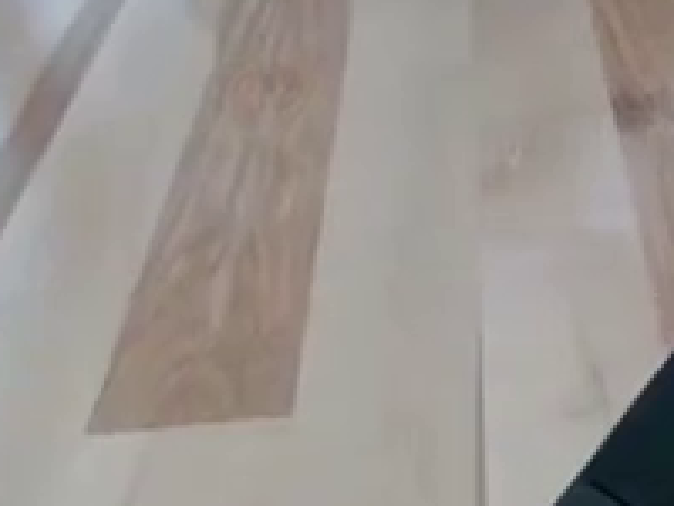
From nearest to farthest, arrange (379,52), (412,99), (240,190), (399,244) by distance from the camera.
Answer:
(399,244) → (240,190) → (412,99) → (379,52)

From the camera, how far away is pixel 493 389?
25.5 centimetres

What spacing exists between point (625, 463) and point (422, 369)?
7.48 inches

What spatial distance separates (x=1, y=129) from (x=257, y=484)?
189mm

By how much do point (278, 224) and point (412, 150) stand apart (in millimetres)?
49

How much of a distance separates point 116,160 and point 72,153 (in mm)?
16

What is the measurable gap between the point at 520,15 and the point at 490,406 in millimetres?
193

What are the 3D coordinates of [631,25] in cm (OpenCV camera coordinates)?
(10.5, -8.2, 38.0)

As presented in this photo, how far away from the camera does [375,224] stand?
313 millimetres

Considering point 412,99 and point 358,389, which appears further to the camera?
point 412,99

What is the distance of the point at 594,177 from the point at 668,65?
6.8 centimetres

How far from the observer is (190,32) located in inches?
16.71

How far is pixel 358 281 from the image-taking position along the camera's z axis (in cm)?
29.5

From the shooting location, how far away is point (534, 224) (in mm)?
300

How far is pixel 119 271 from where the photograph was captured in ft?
1.04

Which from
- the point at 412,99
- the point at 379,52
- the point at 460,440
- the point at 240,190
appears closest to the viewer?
the point at 460,440

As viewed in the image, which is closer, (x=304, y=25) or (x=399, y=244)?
(x=399, y=244)

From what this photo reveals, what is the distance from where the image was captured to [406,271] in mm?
295

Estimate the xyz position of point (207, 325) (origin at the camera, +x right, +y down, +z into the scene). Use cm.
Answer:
(-3.0, 1.8, 29.3)

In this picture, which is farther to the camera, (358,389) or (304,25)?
(304,25)

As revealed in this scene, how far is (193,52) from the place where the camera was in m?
0.41

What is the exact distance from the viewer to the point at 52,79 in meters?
0.41

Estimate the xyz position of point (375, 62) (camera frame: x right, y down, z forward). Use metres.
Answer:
(0.014, -0.066, 0.385)
